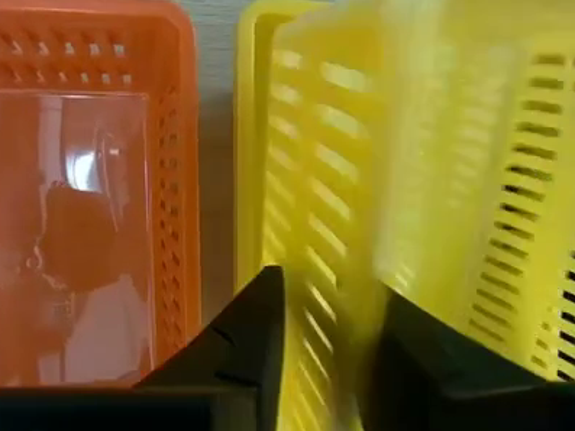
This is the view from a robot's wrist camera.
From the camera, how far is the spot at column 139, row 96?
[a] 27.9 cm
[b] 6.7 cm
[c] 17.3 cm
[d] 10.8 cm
[c] 17.3 cm

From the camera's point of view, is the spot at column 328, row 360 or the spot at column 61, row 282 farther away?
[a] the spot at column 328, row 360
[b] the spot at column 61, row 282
[b] the spot at column 61, row 282

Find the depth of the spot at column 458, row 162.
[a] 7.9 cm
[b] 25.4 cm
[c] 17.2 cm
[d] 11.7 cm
[c] 17.2 cm

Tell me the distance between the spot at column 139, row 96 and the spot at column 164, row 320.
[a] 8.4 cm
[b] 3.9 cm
[a] 8.4 cm

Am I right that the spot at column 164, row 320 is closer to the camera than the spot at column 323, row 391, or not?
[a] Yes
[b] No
[b] No

